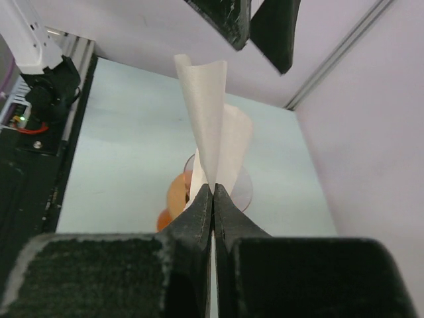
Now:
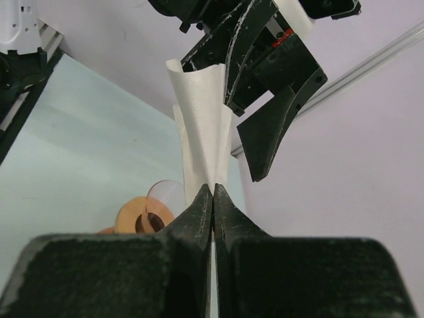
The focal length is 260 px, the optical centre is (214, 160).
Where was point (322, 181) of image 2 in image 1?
[394, 113]
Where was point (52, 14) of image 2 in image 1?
[80, 25]
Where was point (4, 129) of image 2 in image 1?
[66, 139]
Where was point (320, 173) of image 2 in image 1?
[391, 105]
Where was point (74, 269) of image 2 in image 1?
on the gripper
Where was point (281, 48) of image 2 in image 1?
moved
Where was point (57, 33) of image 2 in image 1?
[89, 41]
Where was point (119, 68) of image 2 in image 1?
[150, 55]
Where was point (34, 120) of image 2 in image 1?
[87, 125]
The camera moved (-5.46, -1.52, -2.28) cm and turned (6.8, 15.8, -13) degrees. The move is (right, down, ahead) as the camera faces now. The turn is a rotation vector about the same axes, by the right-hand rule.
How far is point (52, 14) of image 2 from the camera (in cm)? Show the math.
Match in image 1: (80, 25)
Lens distortion: small
With the camera's turn undone = (80, 25) rotated by (-6.8, -15.8, 13) degrees = (24, 4)
Shift in x = 24 − 52 = -28 px
Pixels from centre = 24 − 214 = -190 px
Depth = (focal length × move right − pixels from centre × move ahead) / shift = (260 × (-5.46) − (-190) × (-2.28)) / (-28) = (-1419.6 − 433.2) / (-28) = -1852.8 / (-28) = 66.2 cm
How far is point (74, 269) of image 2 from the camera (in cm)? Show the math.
Match in image 1: it moves with the camera, so can't triangulate
Estimated depth ≈ 3.2 cm
